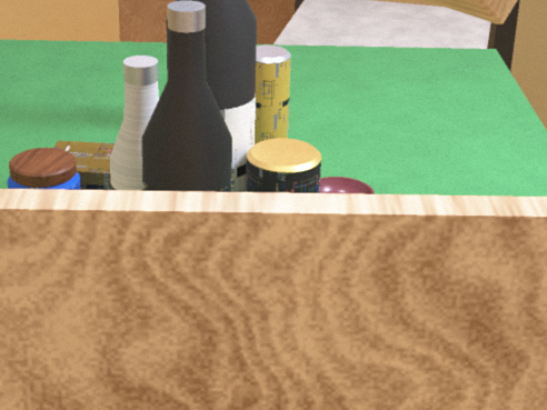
Can you see whether the point at [285, 158] or the point at [86, 122] is farther from the camera?
the point at [86, 122]
How far away from the viewer does the point at [499, 393] sit? No need to be exact.
about 55 cm
what depth is the point at [131, 341] at
No need to be exact.
about 53 cm
Q: distance between the point at [86, 122] and the point at [19, 166]? No need to be exact.
about 37 cm
Depth estimate for the point at [173, 188], please. No need to be exact.
about 89 cm
